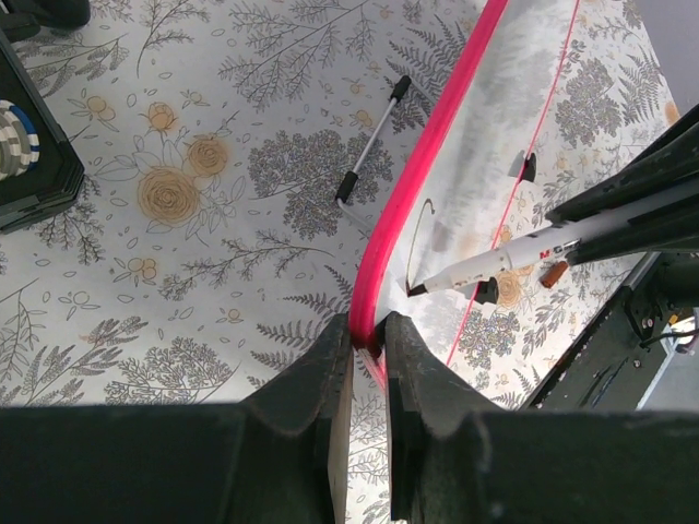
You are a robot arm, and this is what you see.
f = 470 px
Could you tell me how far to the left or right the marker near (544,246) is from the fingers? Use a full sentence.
The arm's lateral step to align the jaws with the marker near (544,246) is 5.6 cm right.

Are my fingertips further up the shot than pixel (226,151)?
No.

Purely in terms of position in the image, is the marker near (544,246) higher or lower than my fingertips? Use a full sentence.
The marker near (544,246) is higher in the image.

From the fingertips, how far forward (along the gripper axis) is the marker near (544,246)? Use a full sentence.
The forward distance from the fingertips along the gripper's axis to the marker near (544,246) is 2.4 cm.

